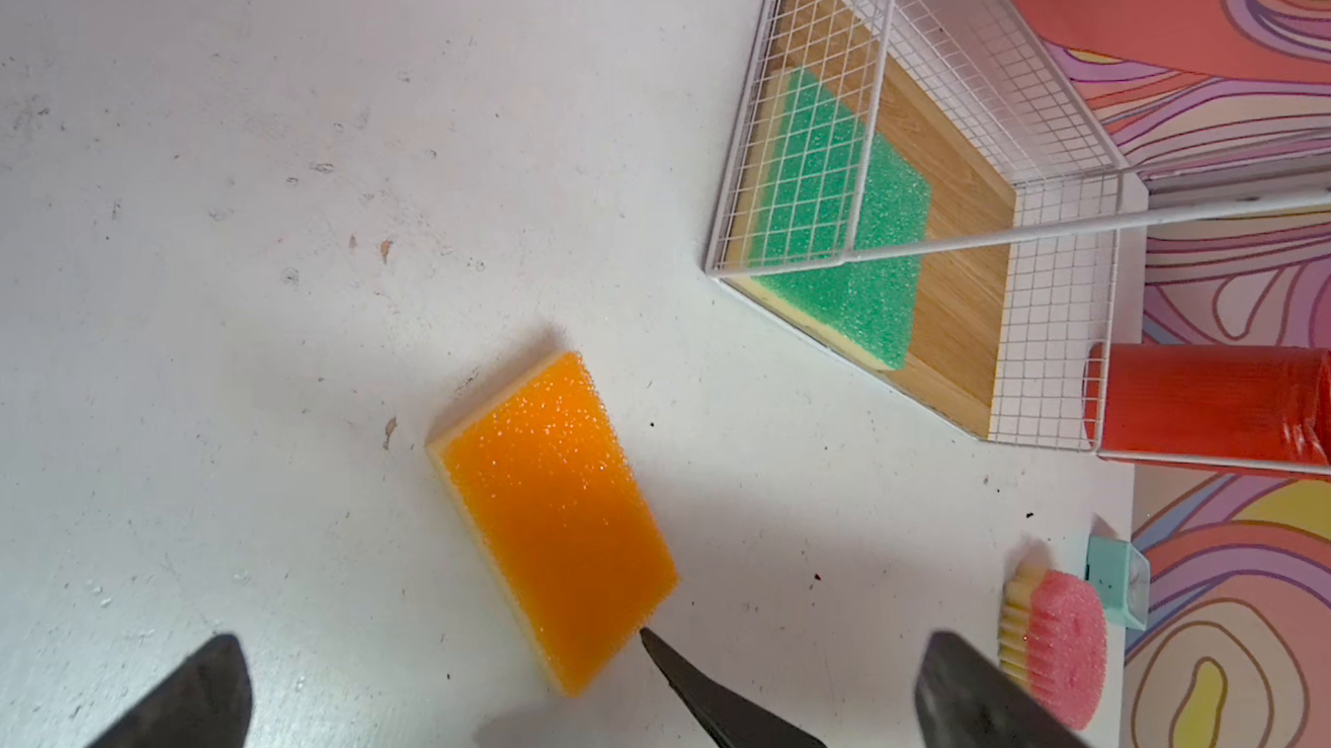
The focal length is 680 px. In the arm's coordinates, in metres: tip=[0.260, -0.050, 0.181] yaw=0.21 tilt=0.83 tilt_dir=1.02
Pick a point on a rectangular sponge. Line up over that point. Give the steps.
Rectangular sponge: at (531, 464)
Going straight down, the gripper lands at: (282, 492)
Error right in the image ≈ 0.089 m
Error up in the image ≈ 0.002 m
Image right, in the arm's axes = (cos(yaw), sin(yaw)) = (cos(0.21), sin(0.21)) = (0.978, 0.208)
Image up, in the arm's axes = (-sin(yaw), cos(yaw)) = (-0.208, 0.978)
Move = error right · image right + error up · image up = 0.089 · (0.978, 0.208) + 0.002 · (-0.208, 0.978) = (0.087, 0.020) m
Target = tip + move = (0.260, -0.050) + (0.087, 0.020) = (0.347, -0.030) m
Distance to move = √(0.087² + 0.020²) = 0.089 m
Lined up to begin with (within 0.02 m)? 0.089 ≥ 0.02, so no
